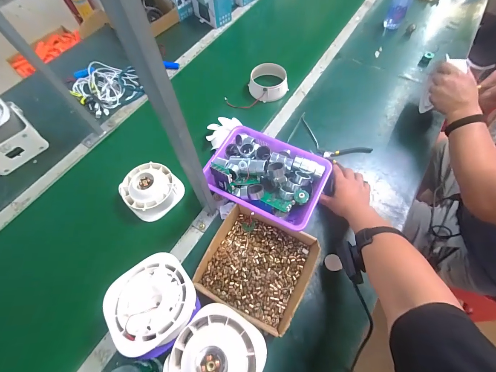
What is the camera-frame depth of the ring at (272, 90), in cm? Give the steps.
Opposite edges: (247, 84), (287, 84)
Real size across the view ≈ 12.8 cm
Size in pixels = 287 - 247 = 40 px
Focal length ≈ 240 px
Depth = focal length · real size / size in pixels = 240 · 12.8 / 40 = 76.8 cm
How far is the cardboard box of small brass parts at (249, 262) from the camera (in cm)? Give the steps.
Opposite edges: (209, 244), (304, 292)
Real size across the view ≈ 22.9 cm
Size in pixels = √((304 - 209)² + (292 - 244)²) = 106 px
Depth = focal length · real size / size in pixels = 240 · 22.9 / 106 = 51.8 cm
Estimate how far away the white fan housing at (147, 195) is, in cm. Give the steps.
Opposite edges: (130, 170), (170, 210)
Real size across the view ≈ 14.4 cm
Size in pixels = √((170 - 130)² + (210 - 170)²) = 57 px
Depth = focal length · real size / size in pixels = 240 · 14.4 / 57 = 60.6 cm
